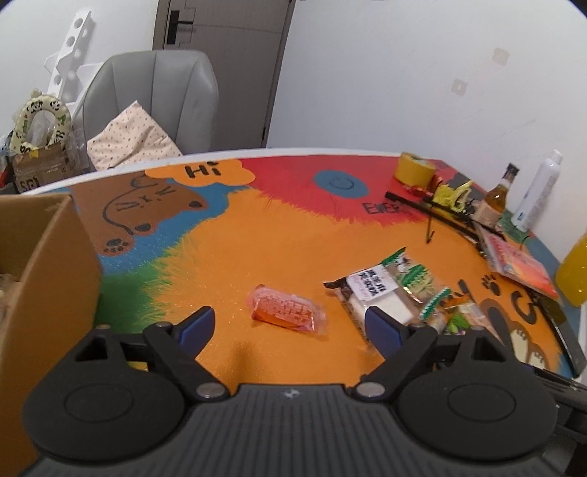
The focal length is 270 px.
Distance of the yellow tape roll from the lens?
Answer:
The camera is 480 mm from the yellow tape roll.
Looking at this photo, is the grey chair or the orange snack packet farther from where the picture was taken?
Answer:
The grey chair sits farther back.
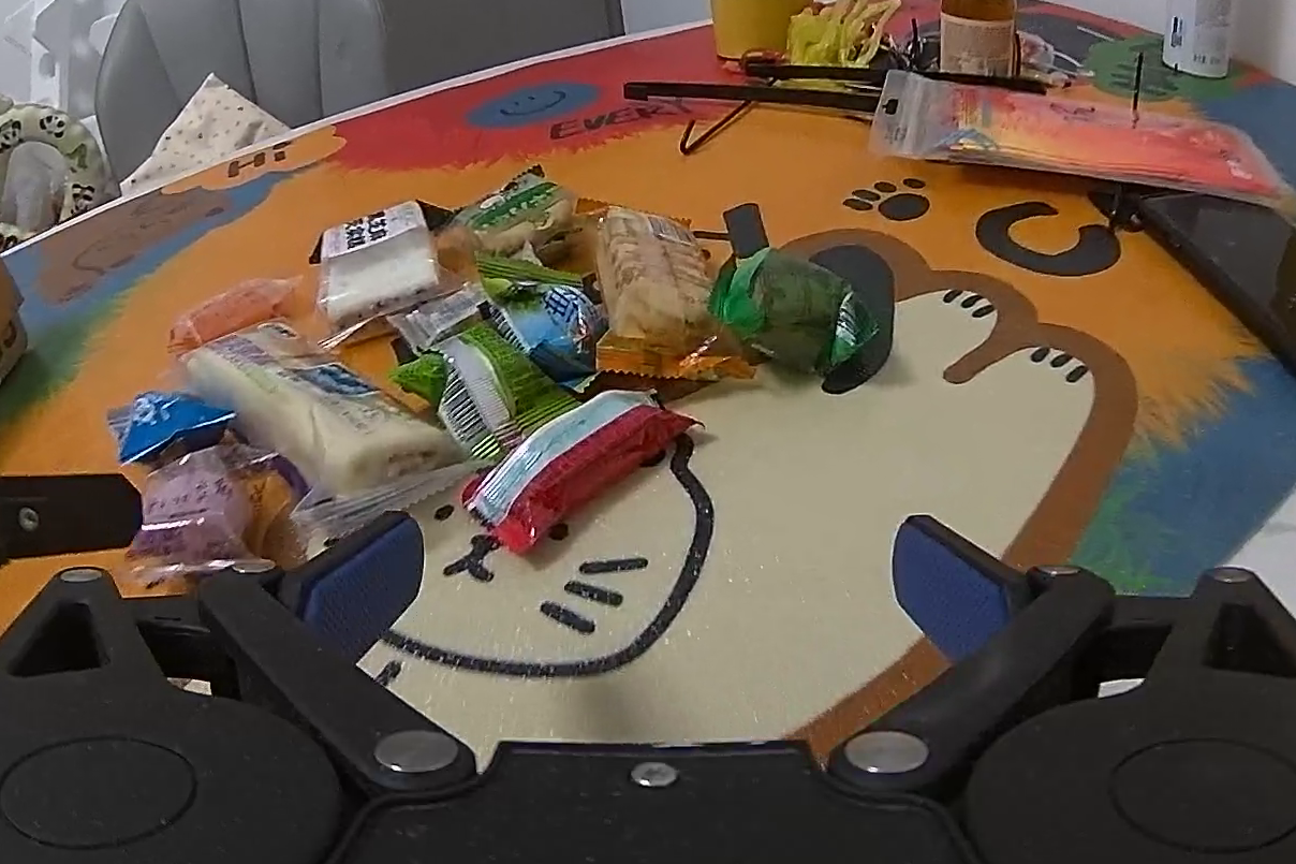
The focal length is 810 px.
Distance of the red packet from the lens?
Answer:
The camera is 227 mm from the red packet.
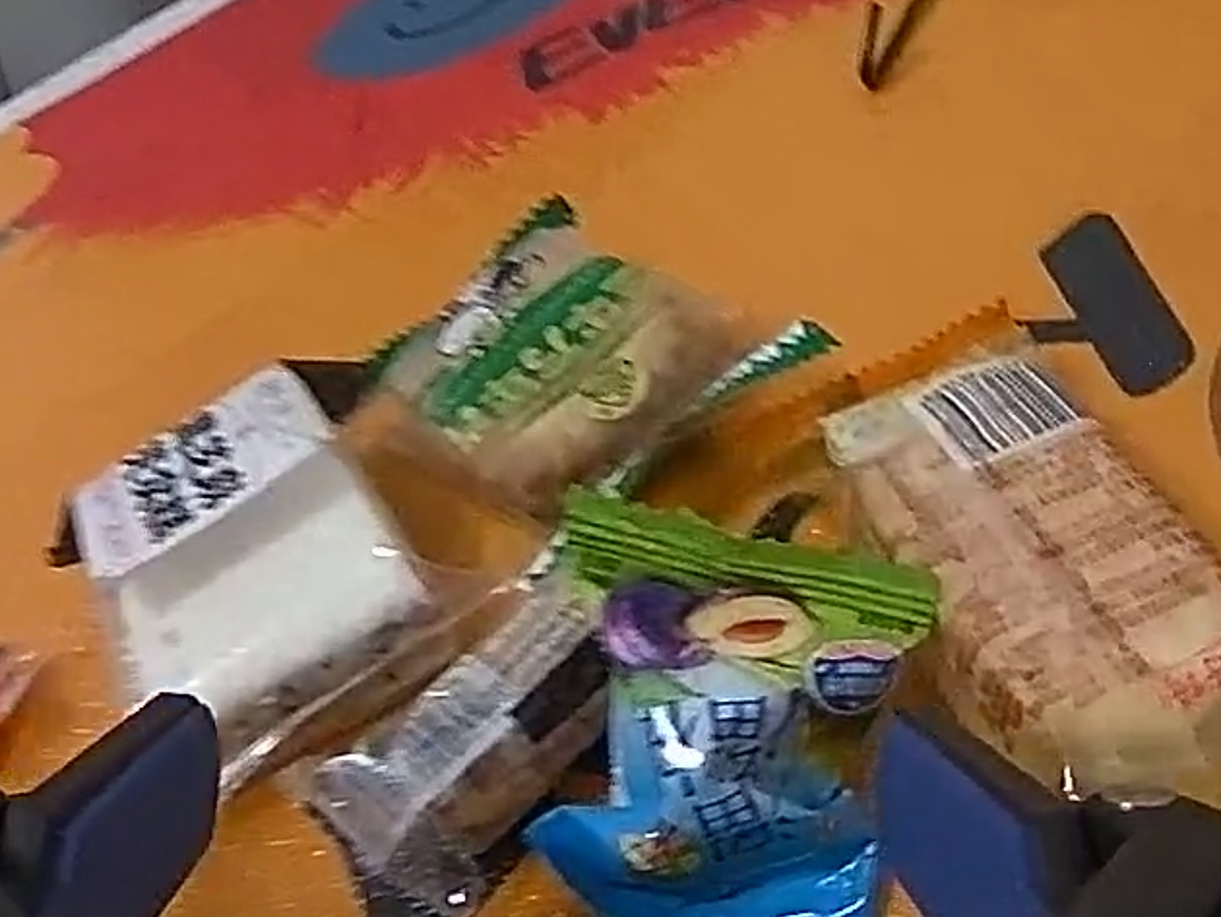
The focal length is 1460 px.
Distance of the blue snack pouch from the lens?
Answer:
The camera is 172 mm from the blue snack pouch.
